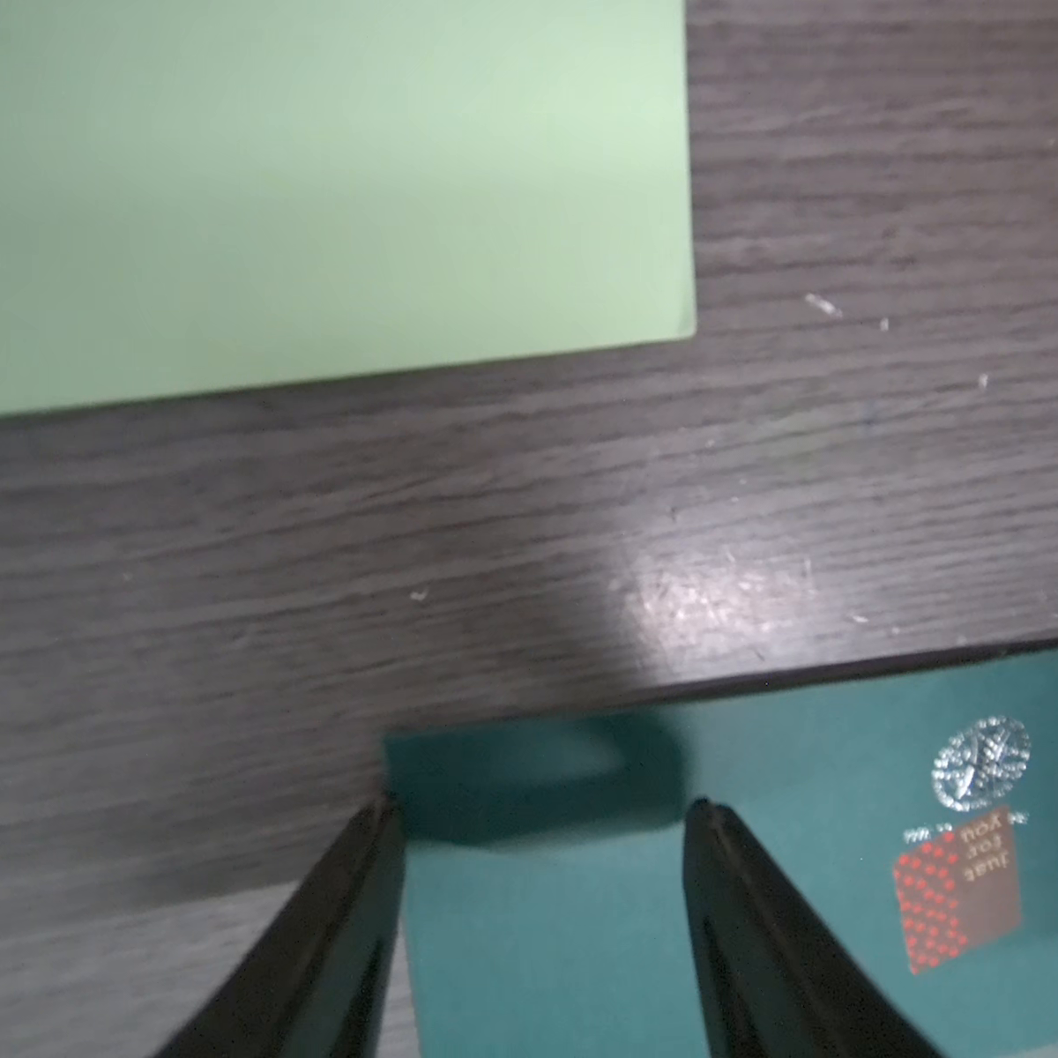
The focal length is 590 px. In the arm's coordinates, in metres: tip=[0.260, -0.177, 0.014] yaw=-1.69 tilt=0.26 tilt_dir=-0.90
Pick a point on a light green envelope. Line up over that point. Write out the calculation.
Light green envelope: at (3, 204)
Spot straight below the gripper: (526, 829)
Offset right in the picture ≈ -0.057 m
Offset up in the picture ≈ 0.087 m
Picture right, in the arm's axes = (cos(yaw), sin(yaw)) = (cos(-1.69), sin(-1.69)) = (-0.119, -0.993)
Picture up, in the arm's axes = (-sin(yaw), cos(yaw)) = (0.993, -0.119)
Move = offset right × picture right + offset up × picture up = -0.057 × (-0.119, -0.993) + 0.087 × (0.993, -0.119) = (0.093, 0.046) m
Goal = tip + move = (0.260, -0.177) + (0.093, 0.046) = (0.353, -0.131) m
Length of the move = √(0.093² + 0.046²) = 0.104 m
Lined up to begin with (within 0.02 m)? 0.104 ≥ 0.02, so no
